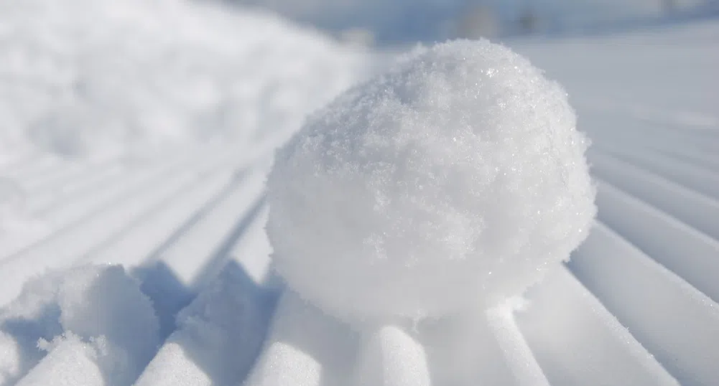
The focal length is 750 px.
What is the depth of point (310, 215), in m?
0.23
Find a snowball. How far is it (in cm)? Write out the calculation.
Position in the image: (432, 186)
Endpoints: (276, 253), (575, 126)
Span in pixels = √((575 − 276)² + (253 − 126)²) = 325 px
True span ≈ 10.0 cm
Depth = focal length × true span ÷ span in pixels = 750 × 10.0 ÷ 325 = 23.1 cm
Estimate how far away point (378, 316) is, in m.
0.24
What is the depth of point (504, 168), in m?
0.23
